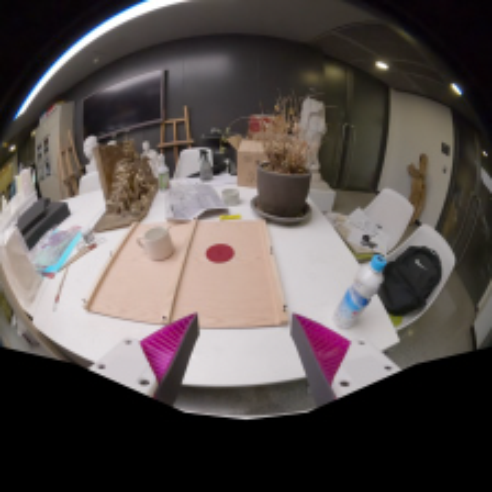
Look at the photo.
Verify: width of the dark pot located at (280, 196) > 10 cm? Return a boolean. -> true
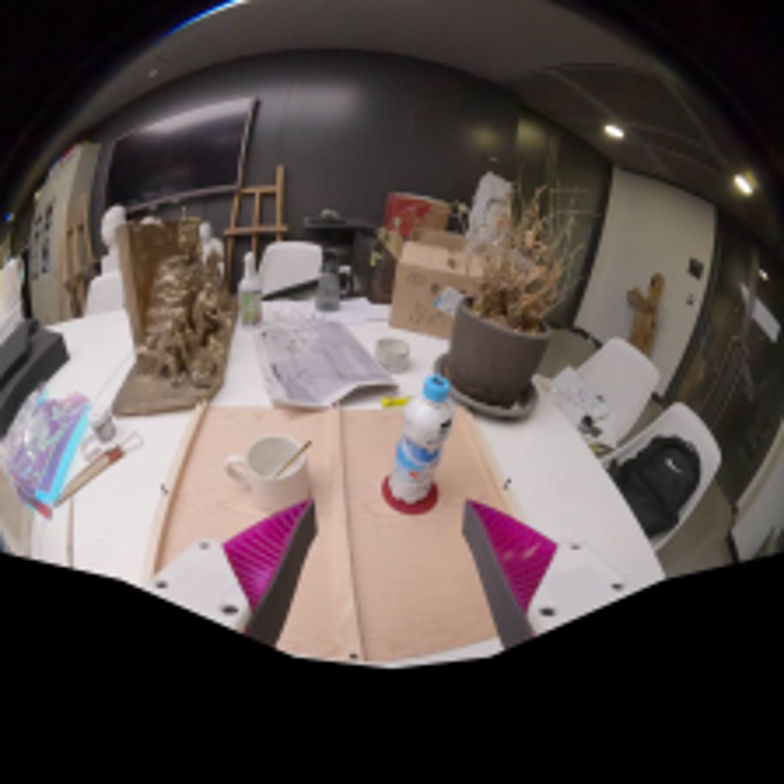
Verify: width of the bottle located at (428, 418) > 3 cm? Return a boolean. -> true
